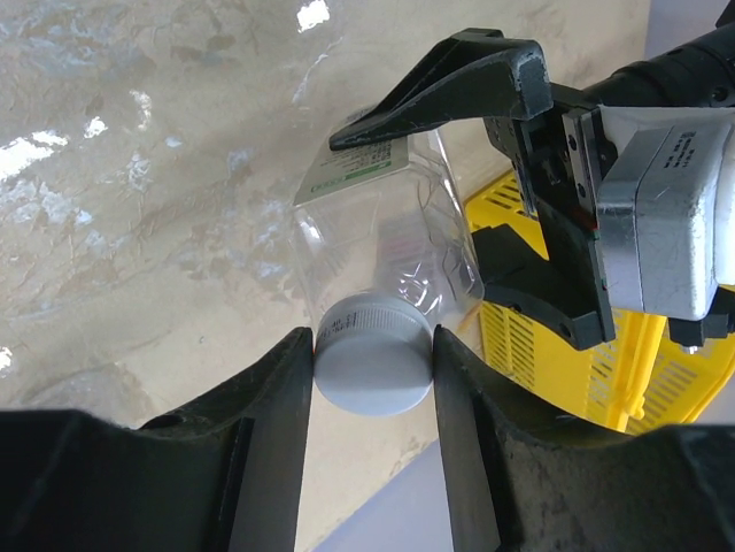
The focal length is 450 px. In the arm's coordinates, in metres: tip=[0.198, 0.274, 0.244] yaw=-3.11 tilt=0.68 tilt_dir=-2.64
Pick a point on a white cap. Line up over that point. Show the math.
White cap: pixel (373, 338)
Going straight down, the gripper lands at: (372, 337)
Offset right in the image ≈ -0.005 m
Offset up in the image ≈ 0.008 m
Image right, in the arm's axes = (cos(yaw), sin(yaw)) = (cos(-3.11), sin(-3.11)) = (-1.000, -0.032)
Image up, in the arm's axes = (-sin(yaw), cos(yaw)) = (0.032, -1.000)
Move = offset right × image right + offset up × image up = -0.005 × (-1.000, -0.032) + 0.008 × (0.032, -1.000) = (0.005, -0.008) m
New position = tip + move = (0.198, 0.274) + (0.005, -0.008) = (0.203, 0.266) m
Length of the move = √(0.005² + (-0.008)²) = 0.009 m
Already lined up (within 0.02 m)? 0.009 < 0.02, so yes
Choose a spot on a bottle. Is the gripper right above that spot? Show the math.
Bottle: pixel (381, 242)
Going straight down, the gripper lands at: (372, 337)
Offset right in the image ≈ 0.029 m
Offset up in the image ≈ 0.011 m
Image right, in the arm's axes = (cos(yaw), sin(yaw)) = (cos(-3.11), sin(-3.11)) = (-1.000, -0.032)
Image up, in the arm's axes = (-sin(yaw), cos(yaw)) = (0.032, -1.000)
Move = offset right × image right + offset up × image up = 0.029 × (-1.000, -0.032) + 0.011 × (0.032, -1.000) = (-0.029, -0.012) m
New position = tip + move = (0.198, 0.274) + (-0.029, -0.012) = (0.169, 0.262) m
Length of the move = √((-0.029)² + (-0.012)²) = 0.031 m
Lined up (within 0.02 m)? 0.031 ≥ 0.02, so no
